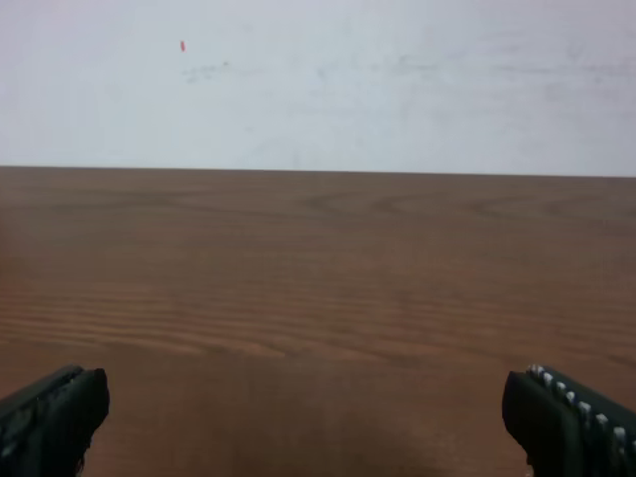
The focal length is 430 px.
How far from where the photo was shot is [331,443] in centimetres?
26.1

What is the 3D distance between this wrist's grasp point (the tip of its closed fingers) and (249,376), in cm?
22.3

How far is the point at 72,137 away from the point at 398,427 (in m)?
0.59

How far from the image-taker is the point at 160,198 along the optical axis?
0.55m

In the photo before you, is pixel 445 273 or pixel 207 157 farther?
pixel 207 157

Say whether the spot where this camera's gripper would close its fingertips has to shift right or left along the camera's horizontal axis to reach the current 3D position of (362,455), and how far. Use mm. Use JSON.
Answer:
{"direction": "right", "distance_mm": 29}

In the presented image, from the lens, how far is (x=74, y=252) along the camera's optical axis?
0.44 meters

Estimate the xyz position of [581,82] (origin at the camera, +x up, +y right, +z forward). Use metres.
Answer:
(0.197, 0.332, 0.545)

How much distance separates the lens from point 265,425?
10.68 inches

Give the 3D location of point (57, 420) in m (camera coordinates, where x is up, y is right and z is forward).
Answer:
(-0.033, -0.048, 0.077)

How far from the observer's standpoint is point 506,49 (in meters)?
0.53

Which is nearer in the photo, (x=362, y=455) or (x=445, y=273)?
(x=362, y=455)

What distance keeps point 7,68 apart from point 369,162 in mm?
508

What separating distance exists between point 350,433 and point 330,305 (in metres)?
0.12

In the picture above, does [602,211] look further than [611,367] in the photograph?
Yes

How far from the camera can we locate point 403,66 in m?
0.55

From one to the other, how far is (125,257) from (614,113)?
623 mm

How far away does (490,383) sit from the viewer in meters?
0.30

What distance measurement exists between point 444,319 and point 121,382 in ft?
0.83

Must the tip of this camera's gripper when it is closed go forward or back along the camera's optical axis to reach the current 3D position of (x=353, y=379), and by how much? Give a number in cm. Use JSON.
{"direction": "forward", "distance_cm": 20.8}

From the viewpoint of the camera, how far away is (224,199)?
54.6 cm

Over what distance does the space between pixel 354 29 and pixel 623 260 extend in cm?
39.2

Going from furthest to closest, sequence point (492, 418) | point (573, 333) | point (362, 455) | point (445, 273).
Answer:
point (445, 273) → point (573, 333) → point (492, 418) → point (362, 455)

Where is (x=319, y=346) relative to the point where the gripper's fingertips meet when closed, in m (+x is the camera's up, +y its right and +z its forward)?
(-0.049, 0.004, 0.235)

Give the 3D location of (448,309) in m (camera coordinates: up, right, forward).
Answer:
(-0.060, 0.111, 0.368)

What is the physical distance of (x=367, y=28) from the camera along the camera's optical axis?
52.4cm

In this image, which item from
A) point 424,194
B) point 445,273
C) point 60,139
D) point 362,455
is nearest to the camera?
point 362,455
